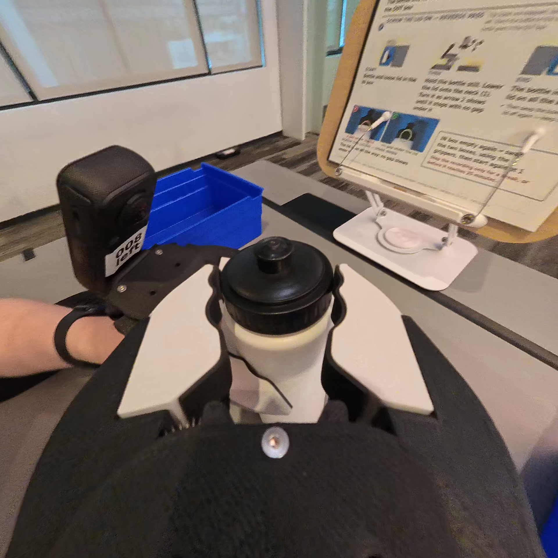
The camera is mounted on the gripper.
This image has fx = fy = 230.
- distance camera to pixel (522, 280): 37.8 cm.
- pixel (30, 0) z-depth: 160.2 cm.
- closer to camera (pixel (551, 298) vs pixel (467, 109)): Pixel (467, 109).
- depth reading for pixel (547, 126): 22.3 cm.
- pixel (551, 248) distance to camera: 143.3 cm.
